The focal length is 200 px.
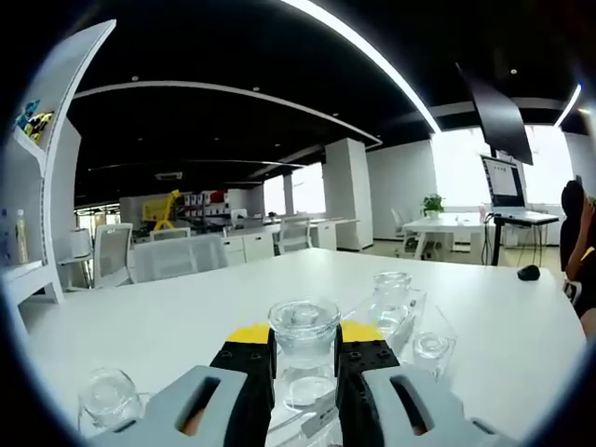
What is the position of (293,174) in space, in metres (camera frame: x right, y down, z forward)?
(-0.304, -1.564, 5.706)

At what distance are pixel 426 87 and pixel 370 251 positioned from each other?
331.1cm

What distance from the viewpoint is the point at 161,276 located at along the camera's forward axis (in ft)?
2.267

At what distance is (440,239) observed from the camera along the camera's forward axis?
6.997ft

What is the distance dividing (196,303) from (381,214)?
5.089m

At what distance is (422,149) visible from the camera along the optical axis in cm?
387.1

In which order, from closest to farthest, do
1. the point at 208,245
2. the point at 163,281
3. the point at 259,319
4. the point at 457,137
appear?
the point at 259,319
the point at 163,281
the point at 208,245
the point at 457,137

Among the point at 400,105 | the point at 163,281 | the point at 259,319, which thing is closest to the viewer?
the point at 259,319

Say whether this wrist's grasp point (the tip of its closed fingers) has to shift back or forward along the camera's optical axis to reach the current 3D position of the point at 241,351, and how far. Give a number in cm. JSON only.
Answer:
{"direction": "back", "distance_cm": 4.9}

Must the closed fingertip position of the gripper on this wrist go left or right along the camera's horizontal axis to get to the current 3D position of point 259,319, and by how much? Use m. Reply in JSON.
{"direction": "left", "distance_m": 0.095}

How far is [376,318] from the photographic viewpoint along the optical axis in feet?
0.541

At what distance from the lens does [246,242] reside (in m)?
2.229

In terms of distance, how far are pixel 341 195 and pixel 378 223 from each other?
60.10 inches

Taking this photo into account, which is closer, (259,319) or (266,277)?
(259,319)

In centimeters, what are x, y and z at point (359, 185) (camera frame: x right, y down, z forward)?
(121.7, -90.6, 411.4)

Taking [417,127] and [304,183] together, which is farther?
[304,183]

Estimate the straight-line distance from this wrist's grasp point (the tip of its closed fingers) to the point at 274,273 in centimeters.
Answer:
62.6

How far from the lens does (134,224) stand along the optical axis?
4.337 meters

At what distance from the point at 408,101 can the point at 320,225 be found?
272.6cm

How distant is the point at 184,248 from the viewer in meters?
0.788

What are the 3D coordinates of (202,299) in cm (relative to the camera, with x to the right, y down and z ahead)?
(-29.2, 20.7, 48.6)

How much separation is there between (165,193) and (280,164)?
384.8 cm

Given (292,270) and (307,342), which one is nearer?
(307,342)

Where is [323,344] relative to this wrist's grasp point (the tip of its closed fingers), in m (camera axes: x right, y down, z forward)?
(0.013, 0.013, -0.030)

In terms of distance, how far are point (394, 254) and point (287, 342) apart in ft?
12.283

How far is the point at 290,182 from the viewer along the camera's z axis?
5559 millimetres

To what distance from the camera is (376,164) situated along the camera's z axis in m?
4.901
